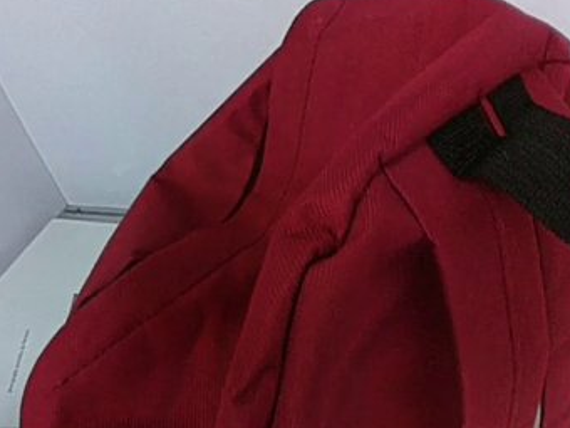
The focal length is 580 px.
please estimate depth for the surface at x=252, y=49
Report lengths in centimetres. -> Estimated at 60.1 centimetres.
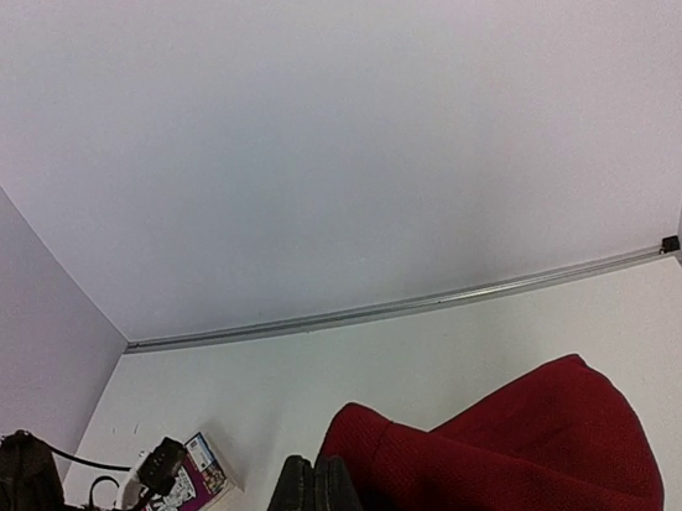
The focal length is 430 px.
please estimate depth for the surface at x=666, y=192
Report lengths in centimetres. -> Estimated at 52.2 centimetres.
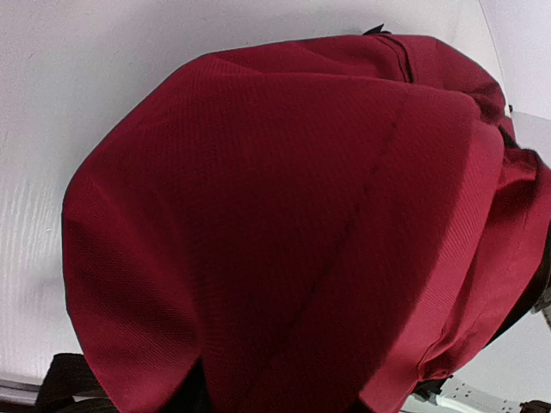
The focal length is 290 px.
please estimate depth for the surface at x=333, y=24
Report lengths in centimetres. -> Estimated at 21.0 centimetres.
